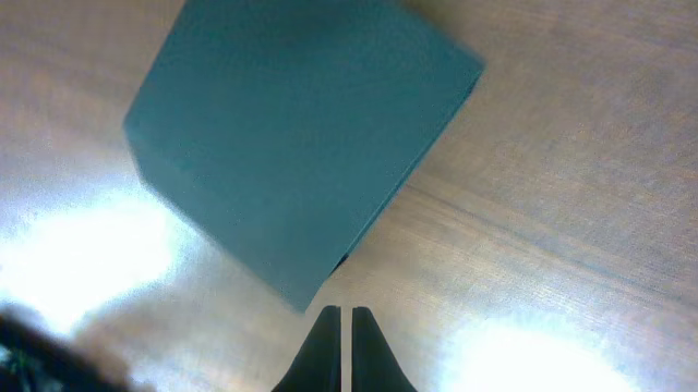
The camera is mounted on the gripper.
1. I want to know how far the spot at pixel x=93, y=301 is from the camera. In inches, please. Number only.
16.1
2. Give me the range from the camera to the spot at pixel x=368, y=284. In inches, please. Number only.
12.9
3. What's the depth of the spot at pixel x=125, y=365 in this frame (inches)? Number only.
15.9
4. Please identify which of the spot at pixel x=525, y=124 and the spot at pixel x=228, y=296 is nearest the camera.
spot at pixel x=525, y=124
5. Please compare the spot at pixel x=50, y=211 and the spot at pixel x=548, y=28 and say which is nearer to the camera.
spot at pixel x=548, y=28
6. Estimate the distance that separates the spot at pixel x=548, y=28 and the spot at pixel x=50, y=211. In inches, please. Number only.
21.6
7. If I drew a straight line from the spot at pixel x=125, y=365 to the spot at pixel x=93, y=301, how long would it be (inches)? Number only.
3.3
